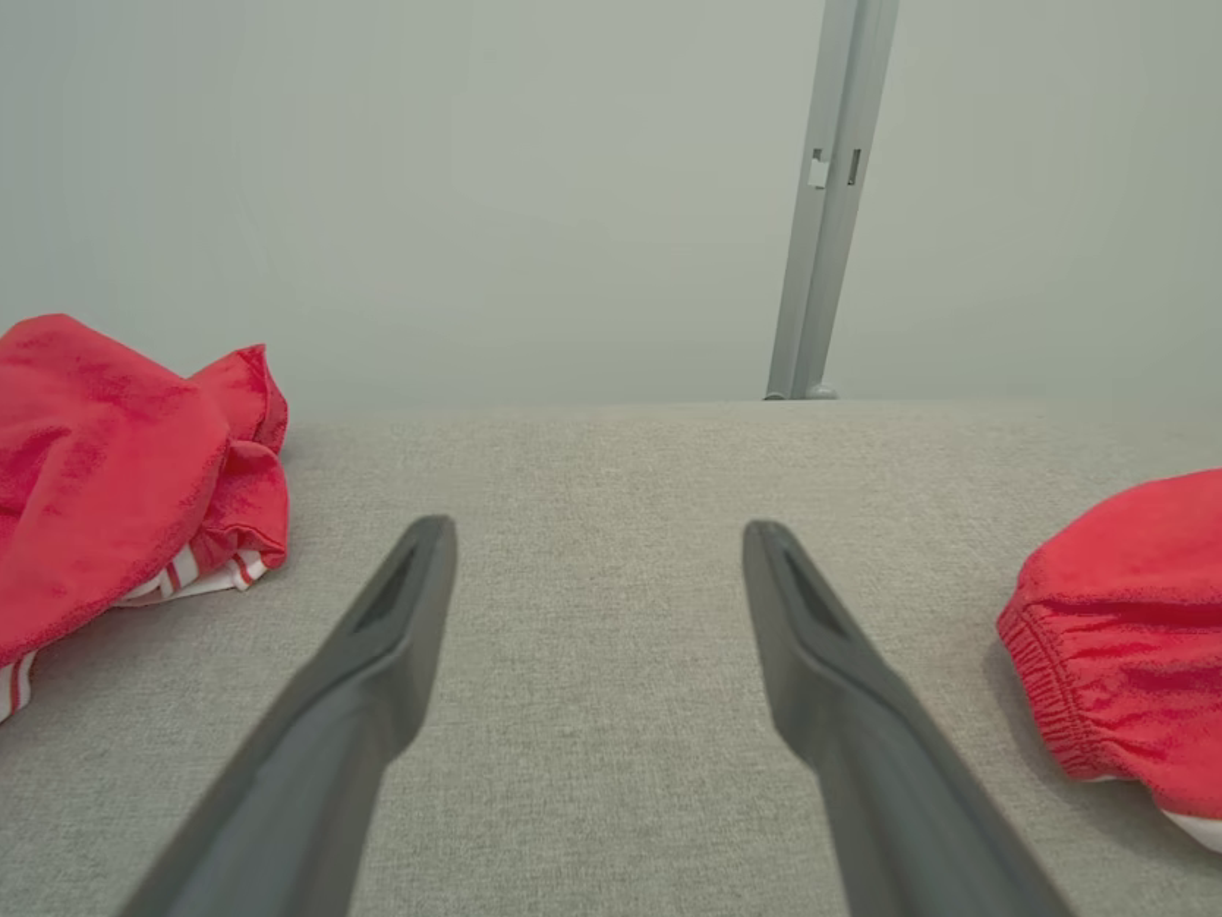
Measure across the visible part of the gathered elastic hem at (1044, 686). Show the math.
True span: about 6.4 cm
Endpoints: (1008, 604), (1086, 780)
Apparent span = sqrt((1086 - 1008)^2 + (780 - 604)^2) = 193 px
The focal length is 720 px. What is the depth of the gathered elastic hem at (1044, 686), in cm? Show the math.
Depth = focal length * true span / apparent span = 720 * 6.4 / 193 = 23.9 cm
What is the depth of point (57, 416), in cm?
30.3
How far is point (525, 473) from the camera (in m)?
0.409
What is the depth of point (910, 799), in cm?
6.5
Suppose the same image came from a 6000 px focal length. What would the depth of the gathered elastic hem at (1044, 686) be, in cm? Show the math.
Depth = focal length * true span / apparent span = 6000 * 6.4 / 193 = 199.0 cm
